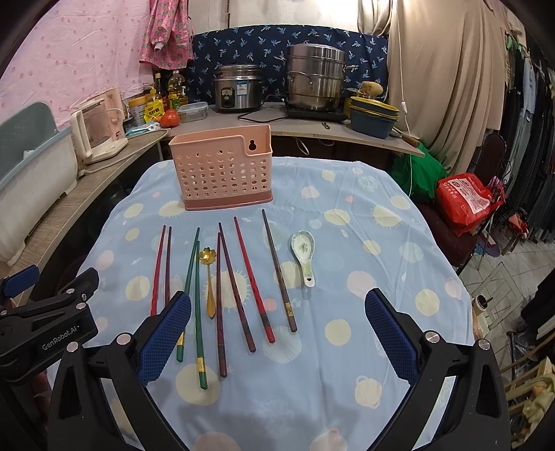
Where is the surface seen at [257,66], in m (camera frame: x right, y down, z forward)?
(-0.108, -0.822, 0.824)

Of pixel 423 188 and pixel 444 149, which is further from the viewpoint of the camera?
pixel 444 149

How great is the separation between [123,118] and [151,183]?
0.422 m

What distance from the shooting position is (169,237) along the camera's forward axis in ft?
1.174

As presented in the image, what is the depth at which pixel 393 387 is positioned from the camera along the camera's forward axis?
179mm

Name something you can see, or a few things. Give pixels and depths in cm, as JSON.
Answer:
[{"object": "chopsticks", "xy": [234, 287], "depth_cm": 28.6}]

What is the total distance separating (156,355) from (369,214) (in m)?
0.419

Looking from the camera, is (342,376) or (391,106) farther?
(391,106)

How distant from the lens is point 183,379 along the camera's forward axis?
0.614 feet

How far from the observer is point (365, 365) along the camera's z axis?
205 millimetres

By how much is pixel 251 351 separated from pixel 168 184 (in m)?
0.454

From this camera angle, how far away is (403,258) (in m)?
0.323

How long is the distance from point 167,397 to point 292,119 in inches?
39.21

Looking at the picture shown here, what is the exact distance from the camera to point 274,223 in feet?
1.270

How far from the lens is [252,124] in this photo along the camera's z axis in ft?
2.593

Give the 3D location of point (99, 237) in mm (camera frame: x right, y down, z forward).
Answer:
(-391, 10, 348)

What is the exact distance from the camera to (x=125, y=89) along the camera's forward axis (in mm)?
743
